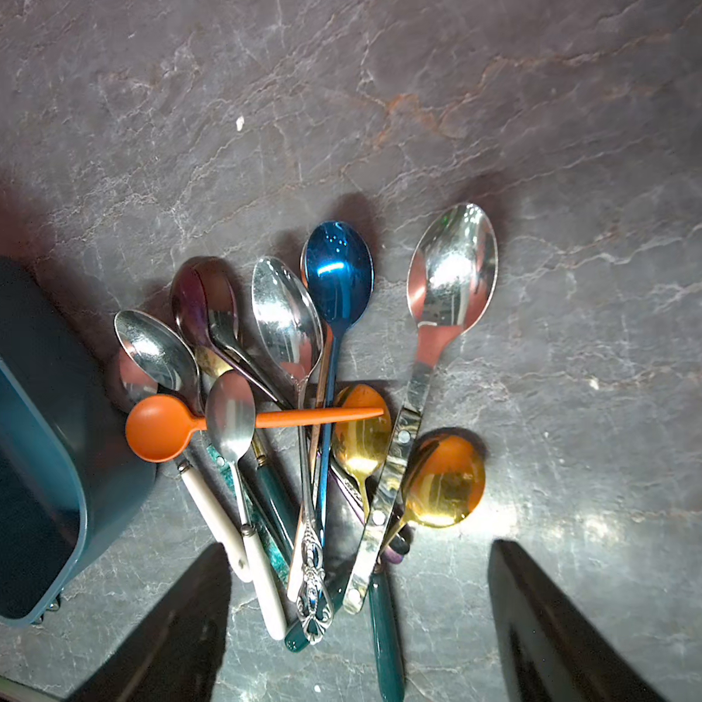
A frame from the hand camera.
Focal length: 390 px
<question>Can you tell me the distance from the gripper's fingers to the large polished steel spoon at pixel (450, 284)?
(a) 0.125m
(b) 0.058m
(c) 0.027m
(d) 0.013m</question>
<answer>(a)</answer>
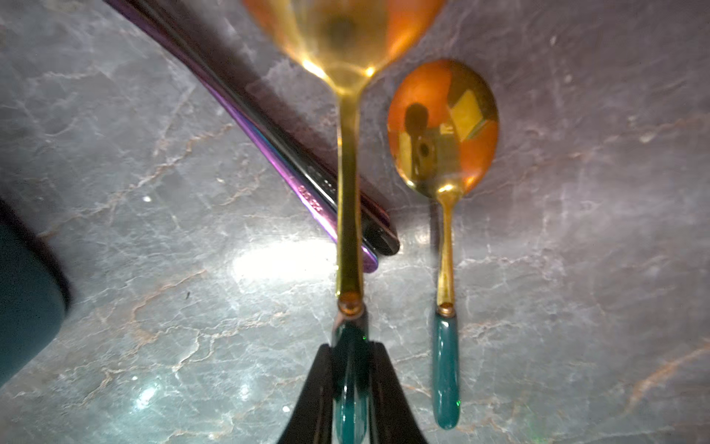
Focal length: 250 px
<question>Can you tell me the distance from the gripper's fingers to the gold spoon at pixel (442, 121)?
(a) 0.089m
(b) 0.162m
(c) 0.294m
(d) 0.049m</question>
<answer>(a)</answer>
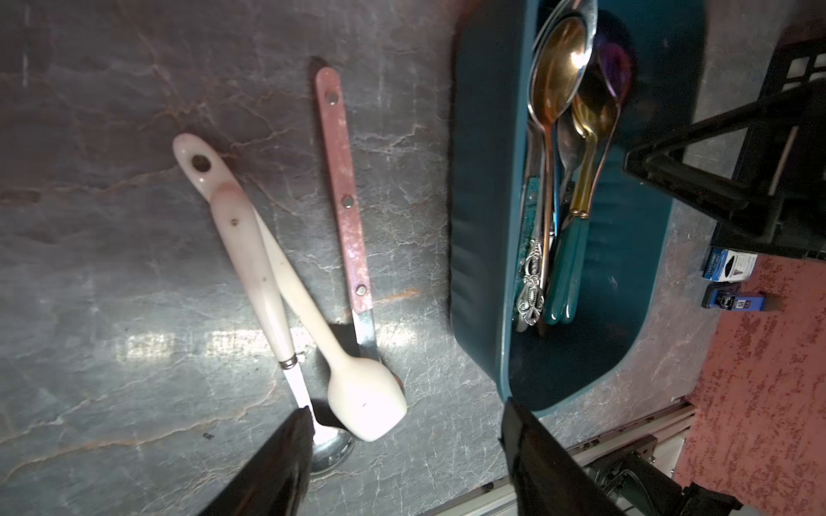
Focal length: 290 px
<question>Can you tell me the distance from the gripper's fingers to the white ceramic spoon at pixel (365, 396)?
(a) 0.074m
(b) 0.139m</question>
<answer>(a)</answer>
